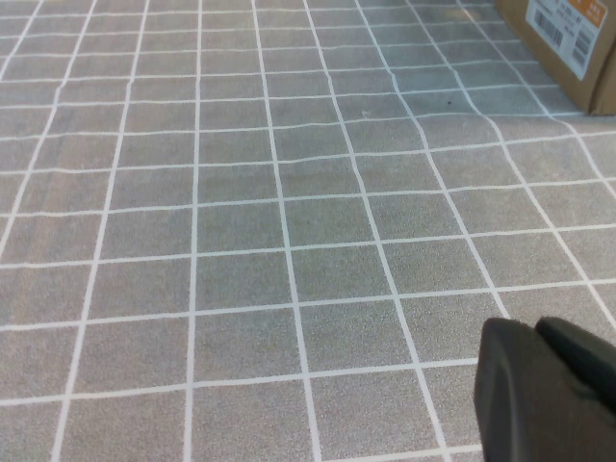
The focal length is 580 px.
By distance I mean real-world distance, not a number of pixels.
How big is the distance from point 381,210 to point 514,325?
0.735 feet

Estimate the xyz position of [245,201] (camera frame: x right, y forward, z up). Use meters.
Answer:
(-0.034, 0.333, 0.024)

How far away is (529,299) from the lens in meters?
0.28

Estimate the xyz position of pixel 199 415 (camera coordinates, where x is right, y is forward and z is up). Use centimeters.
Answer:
(-4.2, 23.3, -6.8)

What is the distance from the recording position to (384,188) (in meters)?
0.34

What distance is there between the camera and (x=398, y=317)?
272 mm

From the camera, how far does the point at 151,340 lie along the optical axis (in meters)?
0.26

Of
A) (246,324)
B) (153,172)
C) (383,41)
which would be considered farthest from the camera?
(383,41)

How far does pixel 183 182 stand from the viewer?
1.133 ft

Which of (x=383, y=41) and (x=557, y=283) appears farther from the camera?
(x=383, y=41)

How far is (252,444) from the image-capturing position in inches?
8.84

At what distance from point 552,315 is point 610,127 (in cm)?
18.7

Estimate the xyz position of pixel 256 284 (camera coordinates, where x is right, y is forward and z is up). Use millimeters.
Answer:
(-24, 286, -20)

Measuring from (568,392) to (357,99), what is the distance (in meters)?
0.36

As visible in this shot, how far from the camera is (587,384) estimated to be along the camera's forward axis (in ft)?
0.28

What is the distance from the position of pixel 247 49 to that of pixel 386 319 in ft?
0.97

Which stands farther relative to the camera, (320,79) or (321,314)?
(320,79)

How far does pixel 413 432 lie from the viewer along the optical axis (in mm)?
229

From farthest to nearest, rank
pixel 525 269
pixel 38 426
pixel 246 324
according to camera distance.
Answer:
pixel 525 269, pixel 246 324, pixel 38 426

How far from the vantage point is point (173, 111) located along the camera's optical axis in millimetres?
405

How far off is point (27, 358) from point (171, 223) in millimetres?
101

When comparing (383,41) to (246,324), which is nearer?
(246,324)

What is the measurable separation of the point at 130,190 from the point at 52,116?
104 mm
